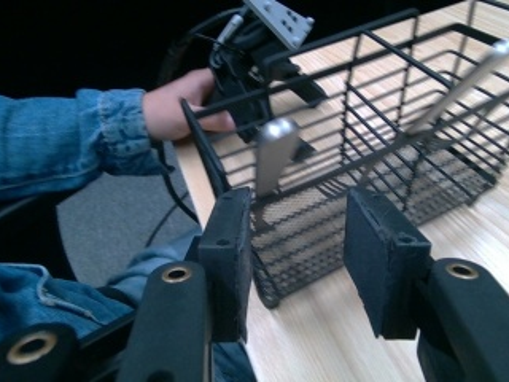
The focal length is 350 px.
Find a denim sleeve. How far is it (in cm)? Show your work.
Pixel: (23, 147)
Endpoints: (31, 100), (49, 190)
Apparent size = √((49 − 31)² + (190 − 100)²) = 92 px
Physical size ≈ 9.2 cm
Distance = focal length × physical size / apparent size = 350 × 9.2 / 92 = 35.0 cm
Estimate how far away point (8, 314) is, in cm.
20.6
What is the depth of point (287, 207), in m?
0.304
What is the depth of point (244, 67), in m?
0.314
